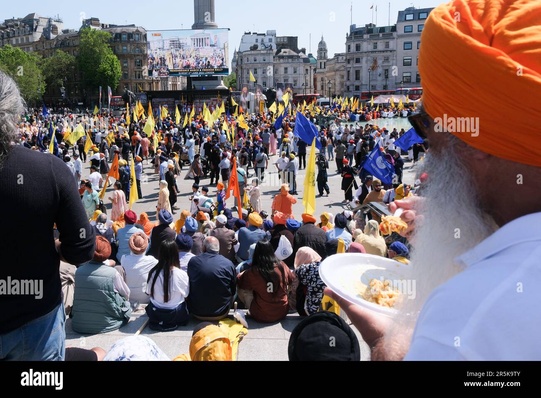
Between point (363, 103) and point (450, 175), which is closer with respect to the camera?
point (450, 175)

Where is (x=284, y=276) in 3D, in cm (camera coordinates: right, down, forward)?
(18, 99, 568)

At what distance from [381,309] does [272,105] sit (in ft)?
98.5

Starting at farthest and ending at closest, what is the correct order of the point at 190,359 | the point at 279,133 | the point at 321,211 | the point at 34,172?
the point at 279,133 → the point at 321,211 → the point at 190,359 → the point at 34,172

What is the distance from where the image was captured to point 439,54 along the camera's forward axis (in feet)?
3.29

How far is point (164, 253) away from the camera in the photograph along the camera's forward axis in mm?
5297

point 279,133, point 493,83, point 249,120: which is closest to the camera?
point 493,83

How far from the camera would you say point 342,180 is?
14.6 metres

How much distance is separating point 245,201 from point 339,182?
6282 millimetres

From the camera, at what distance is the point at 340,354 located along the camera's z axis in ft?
6.62

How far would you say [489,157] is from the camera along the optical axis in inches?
38.0

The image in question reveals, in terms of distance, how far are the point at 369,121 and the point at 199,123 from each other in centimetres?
2155

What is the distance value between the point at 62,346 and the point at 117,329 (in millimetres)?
3294

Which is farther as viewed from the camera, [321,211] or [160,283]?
[321,211]

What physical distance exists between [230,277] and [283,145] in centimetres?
1683

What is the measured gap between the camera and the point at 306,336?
6.69ft

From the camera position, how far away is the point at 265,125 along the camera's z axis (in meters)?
31.4

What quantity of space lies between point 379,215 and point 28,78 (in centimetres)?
7292

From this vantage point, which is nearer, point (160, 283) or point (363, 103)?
point (160, 283)

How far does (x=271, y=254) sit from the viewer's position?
18.5ft

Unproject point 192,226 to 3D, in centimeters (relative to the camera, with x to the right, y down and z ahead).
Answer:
(-137, 49, 787)

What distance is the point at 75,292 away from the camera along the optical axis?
5.14 meters

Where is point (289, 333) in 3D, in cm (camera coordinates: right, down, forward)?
(22, 156, 518)
